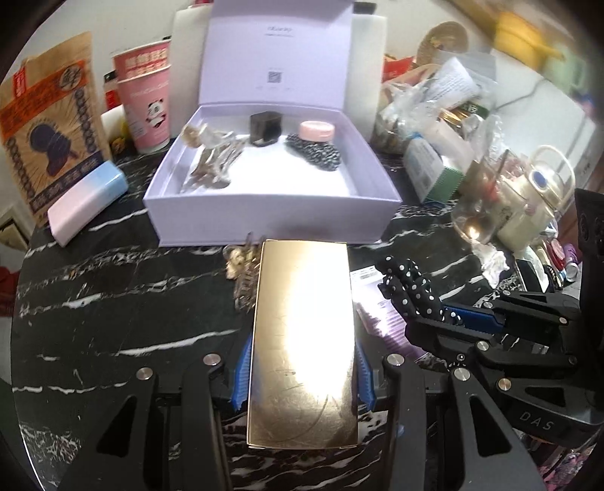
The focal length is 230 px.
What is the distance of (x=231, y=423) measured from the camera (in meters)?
0.123

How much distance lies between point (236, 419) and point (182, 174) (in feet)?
0.832

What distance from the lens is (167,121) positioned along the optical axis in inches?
10.71

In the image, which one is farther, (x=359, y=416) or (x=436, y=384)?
(x=359, y=416)

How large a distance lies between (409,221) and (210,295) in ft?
0.793

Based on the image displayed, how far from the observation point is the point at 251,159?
0.943 ft

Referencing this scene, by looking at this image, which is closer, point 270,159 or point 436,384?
point 436,384

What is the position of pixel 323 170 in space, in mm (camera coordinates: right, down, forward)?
(30, -114, 294)

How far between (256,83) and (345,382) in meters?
0.367

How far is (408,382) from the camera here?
63mm

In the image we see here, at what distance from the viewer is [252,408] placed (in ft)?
0.254

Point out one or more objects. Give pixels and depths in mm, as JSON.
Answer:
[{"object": "purple box", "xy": [272, 215], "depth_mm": 186}, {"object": "gold box", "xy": [302, 332], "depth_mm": 96}]

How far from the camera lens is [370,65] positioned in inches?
10.47

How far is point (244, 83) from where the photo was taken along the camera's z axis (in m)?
0.265

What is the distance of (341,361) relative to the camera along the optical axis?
0.293 ft

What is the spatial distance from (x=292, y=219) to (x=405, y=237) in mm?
141

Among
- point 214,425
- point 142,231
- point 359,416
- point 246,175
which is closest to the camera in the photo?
point 214,425

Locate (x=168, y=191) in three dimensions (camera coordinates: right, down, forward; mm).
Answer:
(-132, -64, 198)
